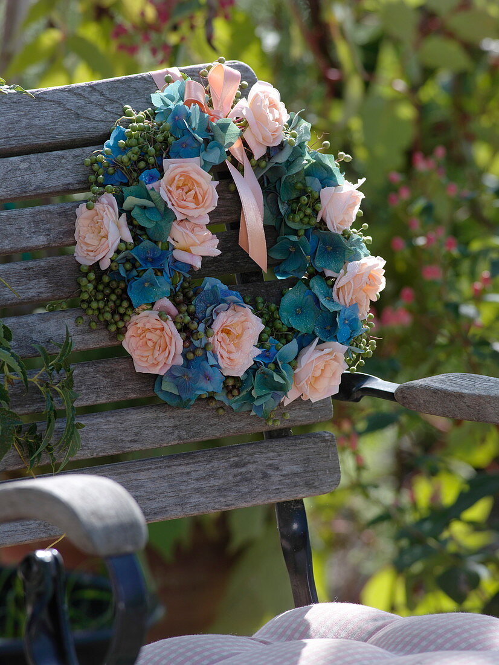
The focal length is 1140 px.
Input: Is the wooden slat @ column 101, row 335 more than 9 centimeters in width? Yes or no?
Output: No.
Input: Give me the width of the floral wreath @ column 178, row 239, please. Tell me briefly.
Output: 28.1 centimeters
Input: What width must the gripper clear to close on the black metal bracket @ column 297, row 551? Tell me briefly.
Output: About 2.7 centimeters across.
Input: Set the gripper width for the open peach rose @ column 261, row 117: how wide is it? Tell me briefly.
Output: Around 5.3 centimeters, I'd say.
